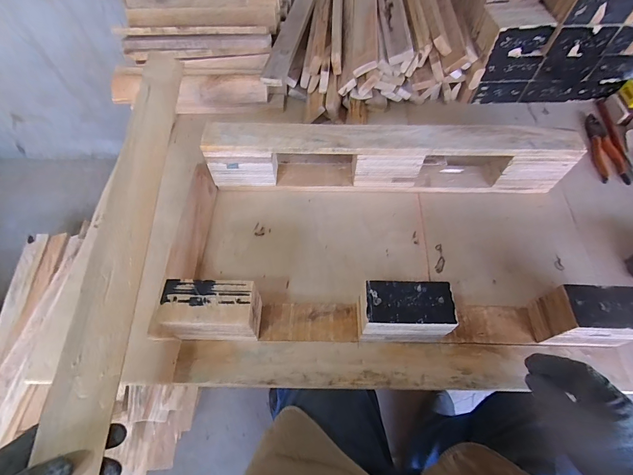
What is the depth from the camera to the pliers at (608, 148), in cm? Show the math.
Edges: (592, 114), (624, 183)
Physical size across the line of sight ≈ 16.0 cm
Apparent size = √((624 - 592)² + (183 - 114)²) = 76 px
Focal length ≈ 330 px
Depth = focal length · physical size / apparent size = 330 · 16.0 / 76 = 69.5 cm
